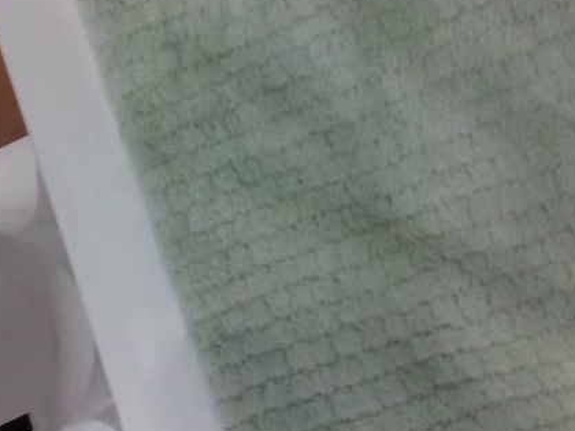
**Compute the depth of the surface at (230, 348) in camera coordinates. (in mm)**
Maybe 266 millimeters.

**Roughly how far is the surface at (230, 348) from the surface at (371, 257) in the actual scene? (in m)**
Straight line: 0.054 meters.

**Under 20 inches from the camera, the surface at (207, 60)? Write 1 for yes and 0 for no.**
1

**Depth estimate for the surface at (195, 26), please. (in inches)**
Estimated at 10.5 inches.

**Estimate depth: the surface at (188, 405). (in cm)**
Maybe 27.1 centimeters.

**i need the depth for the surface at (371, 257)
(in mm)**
Around 257 millimeters.

